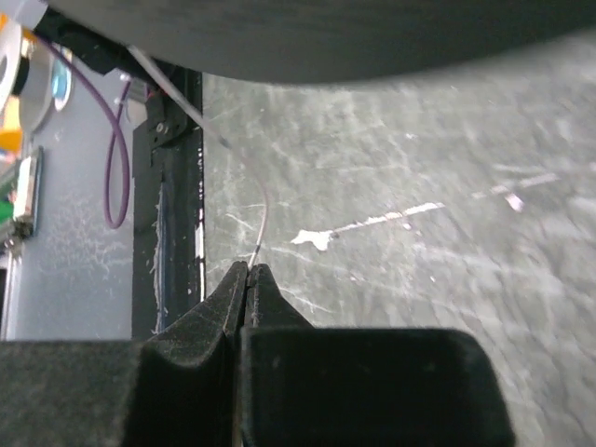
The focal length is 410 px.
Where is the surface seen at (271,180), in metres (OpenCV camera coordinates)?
(-0.023, -0.036, 0.337)

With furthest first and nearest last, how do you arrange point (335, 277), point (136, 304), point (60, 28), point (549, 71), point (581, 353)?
point (136, 304) → point (60, 28) → point (335, 277) → point (549, 71) → point (581, 353)

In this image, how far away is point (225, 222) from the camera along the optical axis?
36.5 cm

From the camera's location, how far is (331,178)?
30.0 cm

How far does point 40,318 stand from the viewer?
58.7cm

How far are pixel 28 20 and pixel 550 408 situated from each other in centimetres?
45.8

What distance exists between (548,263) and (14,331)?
762 mm

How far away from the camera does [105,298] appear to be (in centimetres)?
46.9

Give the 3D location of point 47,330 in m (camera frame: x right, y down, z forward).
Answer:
(-0.368, 0.156, 0.563)

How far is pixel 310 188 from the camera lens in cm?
31.1

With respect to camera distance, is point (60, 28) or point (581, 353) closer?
point (581, 353)

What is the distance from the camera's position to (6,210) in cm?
74.4

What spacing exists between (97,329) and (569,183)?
0.48 metres

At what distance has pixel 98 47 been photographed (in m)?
0.36

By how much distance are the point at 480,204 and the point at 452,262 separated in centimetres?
3.6

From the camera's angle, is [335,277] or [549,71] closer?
[549,71]

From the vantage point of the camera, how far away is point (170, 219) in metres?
0.41
